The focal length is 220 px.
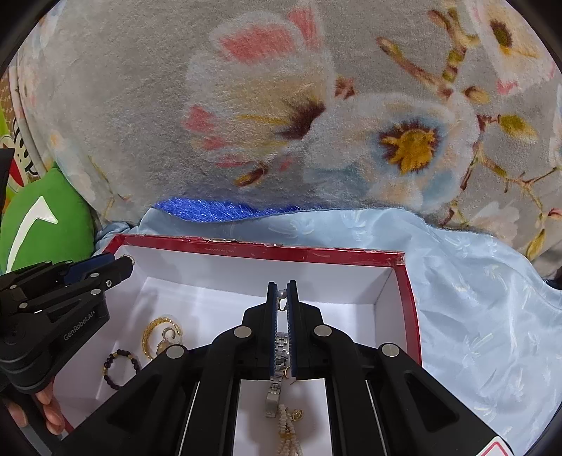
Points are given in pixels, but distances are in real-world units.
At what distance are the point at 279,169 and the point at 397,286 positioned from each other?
18.5 centimetres

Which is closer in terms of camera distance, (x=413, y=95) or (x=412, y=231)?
(x=413, y=95)

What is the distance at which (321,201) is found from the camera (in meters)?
0.287

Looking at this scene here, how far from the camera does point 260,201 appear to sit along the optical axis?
1.000 feet

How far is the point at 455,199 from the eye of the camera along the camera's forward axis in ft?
0.762

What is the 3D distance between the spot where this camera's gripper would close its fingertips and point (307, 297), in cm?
10.6

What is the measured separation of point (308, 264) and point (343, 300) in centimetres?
7.0

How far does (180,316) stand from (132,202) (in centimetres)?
24.1

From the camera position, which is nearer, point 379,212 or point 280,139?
point 280,139

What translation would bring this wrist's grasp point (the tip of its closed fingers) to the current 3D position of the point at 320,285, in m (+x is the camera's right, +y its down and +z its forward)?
(0.036, 0.012, 0.077)

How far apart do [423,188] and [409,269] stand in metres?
0.104

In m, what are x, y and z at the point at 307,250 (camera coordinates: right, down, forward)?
(0.021, 0.012, 0.179)

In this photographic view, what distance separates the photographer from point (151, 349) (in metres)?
0.202

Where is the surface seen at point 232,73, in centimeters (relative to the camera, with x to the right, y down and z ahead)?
(-4.8, -15.6, 16.2)

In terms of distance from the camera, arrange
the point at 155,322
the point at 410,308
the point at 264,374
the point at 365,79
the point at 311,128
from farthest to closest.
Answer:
the point at 155,322
the point at 311,128
the point at 365,79
the point at 410,308
the point at 264,374

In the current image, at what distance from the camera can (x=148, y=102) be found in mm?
190

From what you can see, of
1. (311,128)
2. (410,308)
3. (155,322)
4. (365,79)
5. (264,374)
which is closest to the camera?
(264,374)

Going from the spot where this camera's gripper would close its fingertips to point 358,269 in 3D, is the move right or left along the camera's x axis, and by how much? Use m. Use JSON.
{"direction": "right", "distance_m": 0.065}

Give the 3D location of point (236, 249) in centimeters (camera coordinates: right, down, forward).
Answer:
(-4.1, 1.2, 19.3)

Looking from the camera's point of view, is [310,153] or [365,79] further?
[310,153]

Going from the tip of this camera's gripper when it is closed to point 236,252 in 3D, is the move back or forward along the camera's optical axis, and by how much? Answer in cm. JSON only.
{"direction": "forward", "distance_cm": 6.5}

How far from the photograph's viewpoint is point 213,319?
0.758ft

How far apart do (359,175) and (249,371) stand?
0.774 ft

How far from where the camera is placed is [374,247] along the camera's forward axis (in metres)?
0.247

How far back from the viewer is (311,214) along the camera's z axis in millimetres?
251

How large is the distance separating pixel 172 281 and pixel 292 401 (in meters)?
0.213

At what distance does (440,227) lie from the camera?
0.890 feet
